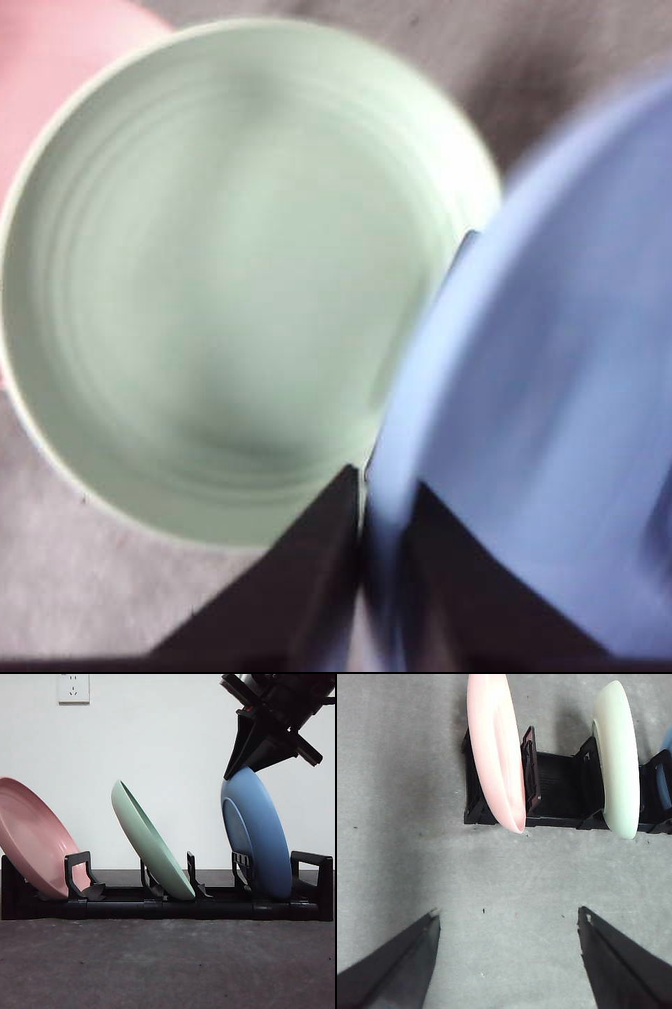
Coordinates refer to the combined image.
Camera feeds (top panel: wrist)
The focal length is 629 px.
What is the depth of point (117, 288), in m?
0.234
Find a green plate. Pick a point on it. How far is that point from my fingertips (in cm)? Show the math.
Where the fingertips would meet: at (379, 485), depth ≈ 12.3 cm
Green plate: at (230, 279), depth ≈ 25.5 cm
Forward = object depth - fingertip depth = 25.5 - 12.3 = 13.2 cm
Right of the fingertips ≈ -5.9 cm
Down from the fingertips ≈ -5.2 cm
Total distance = √(forward² + right² + down²) = √(13.2² + (-5.9)² + (-5.2)²) = 15.4 cm
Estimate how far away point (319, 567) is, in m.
0.084
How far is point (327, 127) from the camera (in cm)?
25.2
